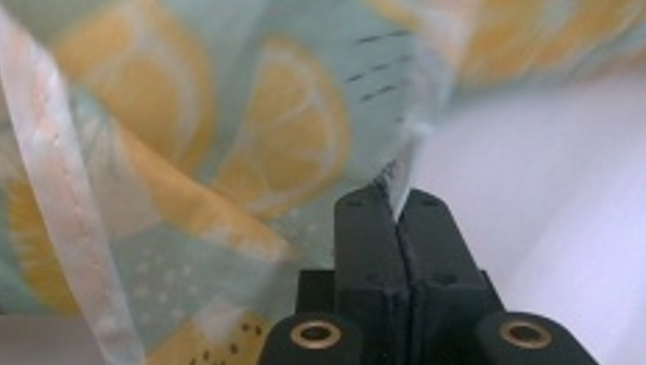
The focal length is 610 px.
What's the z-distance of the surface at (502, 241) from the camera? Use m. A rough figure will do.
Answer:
~0.14 m
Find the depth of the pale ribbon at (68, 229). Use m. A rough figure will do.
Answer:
~0.11 m
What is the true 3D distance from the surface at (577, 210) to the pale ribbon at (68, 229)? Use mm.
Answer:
~117 mm
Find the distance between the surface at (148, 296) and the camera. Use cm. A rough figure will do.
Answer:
~11 cm
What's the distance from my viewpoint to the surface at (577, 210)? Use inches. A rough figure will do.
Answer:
~6 in
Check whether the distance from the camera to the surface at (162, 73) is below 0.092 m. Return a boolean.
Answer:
false
